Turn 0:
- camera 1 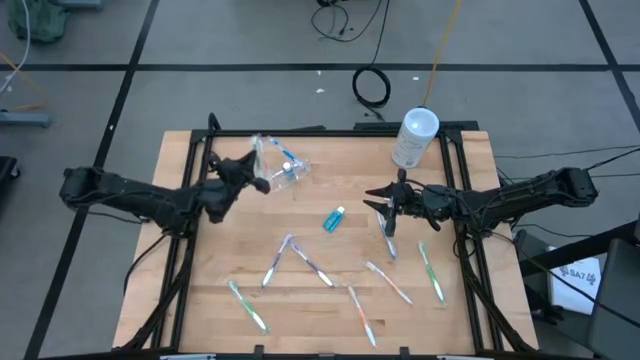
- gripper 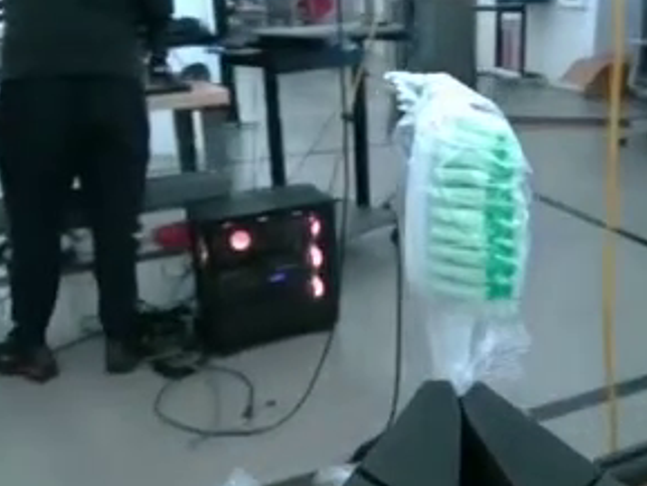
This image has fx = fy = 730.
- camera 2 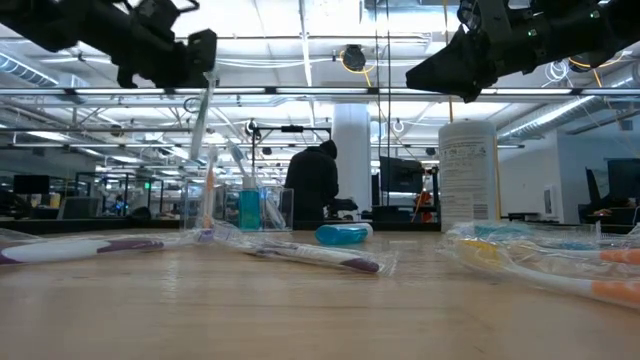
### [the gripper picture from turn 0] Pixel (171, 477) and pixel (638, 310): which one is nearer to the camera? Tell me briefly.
Pixel (171, 477), by the look of it.

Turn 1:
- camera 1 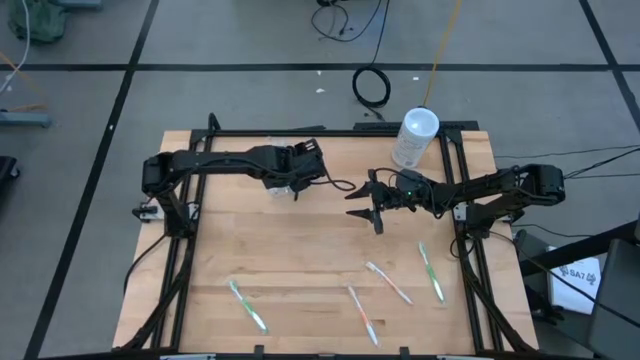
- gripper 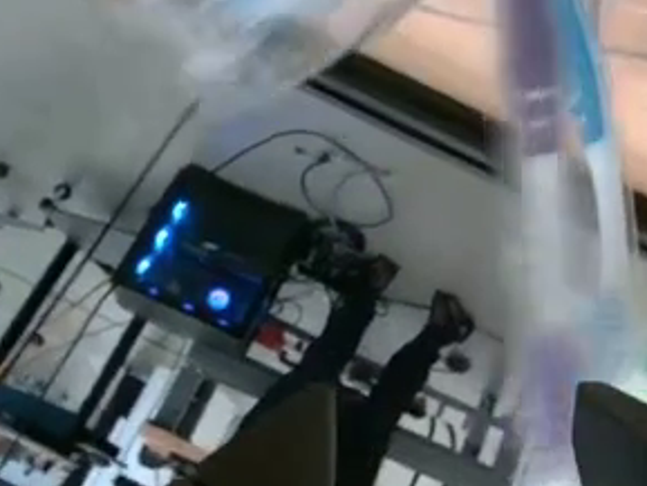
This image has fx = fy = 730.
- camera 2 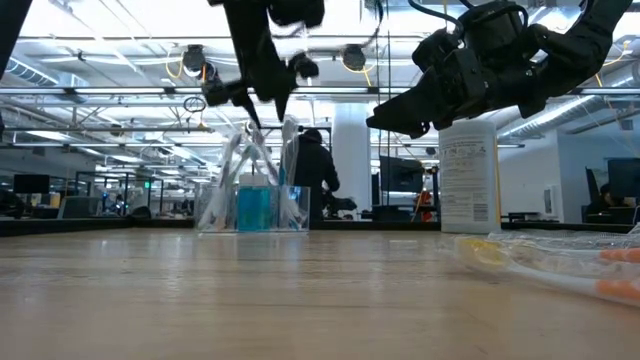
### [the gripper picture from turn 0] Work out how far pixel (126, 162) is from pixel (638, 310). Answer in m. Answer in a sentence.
It comes to 1.83 m.

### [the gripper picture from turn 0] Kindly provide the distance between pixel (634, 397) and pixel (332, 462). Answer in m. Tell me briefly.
Roughly 0.92 m.

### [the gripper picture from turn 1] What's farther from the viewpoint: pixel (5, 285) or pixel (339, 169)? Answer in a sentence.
Pixel (5, 285) is more distant.

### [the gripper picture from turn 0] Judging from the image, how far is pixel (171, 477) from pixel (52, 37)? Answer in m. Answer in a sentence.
They're about 1.21 m apart.

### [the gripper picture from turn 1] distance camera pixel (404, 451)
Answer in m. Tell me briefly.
Around 2.45 m.

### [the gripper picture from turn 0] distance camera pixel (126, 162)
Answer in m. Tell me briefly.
Somewhere near 2.20 m.

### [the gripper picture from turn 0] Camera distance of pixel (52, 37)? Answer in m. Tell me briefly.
Roughly 2.04 m.

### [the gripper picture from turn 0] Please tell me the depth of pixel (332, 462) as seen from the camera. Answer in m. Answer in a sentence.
That's 1.85 m.

